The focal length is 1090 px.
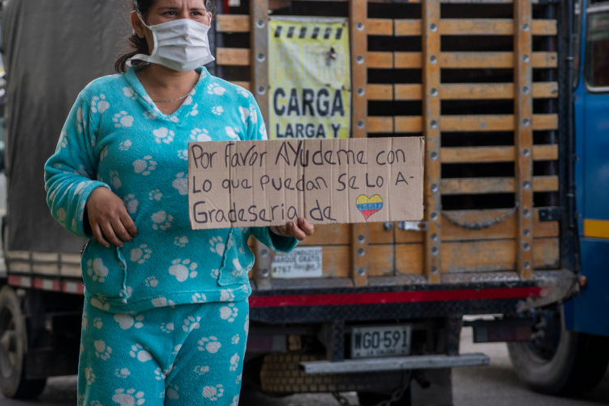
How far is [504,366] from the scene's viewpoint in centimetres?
917

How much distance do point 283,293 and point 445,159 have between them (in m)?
1.12

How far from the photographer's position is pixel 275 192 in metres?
2.93

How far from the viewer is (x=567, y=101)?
19.7ft

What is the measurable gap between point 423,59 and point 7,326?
3848 mm

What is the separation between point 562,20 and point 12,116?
349 centimetres

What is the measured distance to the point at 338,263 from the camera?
5.63 metres

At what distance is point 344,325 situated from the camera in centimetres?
566

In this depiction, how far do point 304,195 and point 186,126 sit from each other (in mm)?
372

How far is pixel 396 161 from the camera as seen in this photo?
309 centimetres

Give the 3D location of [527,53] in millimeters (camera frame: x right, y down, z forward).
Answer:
(1191, -799, 5844)

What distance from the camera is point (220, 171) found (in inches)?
111

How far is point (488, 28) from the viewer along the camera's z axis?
5.80 m

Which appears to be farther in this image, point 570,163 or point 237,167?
point 570,163

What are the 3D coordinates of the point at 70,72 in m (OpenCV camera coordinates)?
(-1.36, -0.76, 6.33)

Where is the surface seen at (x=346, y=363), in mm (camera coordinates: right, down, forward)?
(214, 815, 5563)

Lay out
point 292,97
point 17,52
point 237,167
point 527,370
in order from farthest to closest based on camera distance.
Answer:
point 527,370, point 17,52, point 292,97, point 237,167

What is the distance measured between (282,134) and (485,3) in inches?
52.7

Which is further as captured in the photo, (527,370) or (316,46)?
(527,370)

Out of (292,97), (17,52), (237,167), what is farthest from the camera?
(17,52)

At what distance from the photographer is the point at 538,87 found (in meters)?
5.93

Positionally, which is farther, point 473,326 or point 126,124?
point 473,326

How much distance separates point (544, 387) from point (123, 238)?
574cm
